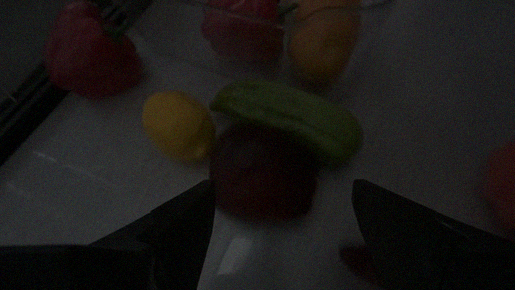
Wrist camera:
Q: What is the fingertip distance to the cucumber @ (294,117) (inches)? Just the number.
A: 3.7
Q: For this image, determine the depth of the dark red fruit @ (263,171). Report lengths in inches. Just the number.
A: 6.0
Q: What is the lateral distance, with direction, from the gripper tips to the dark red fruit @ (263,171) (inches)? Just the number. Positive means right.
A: -0.3
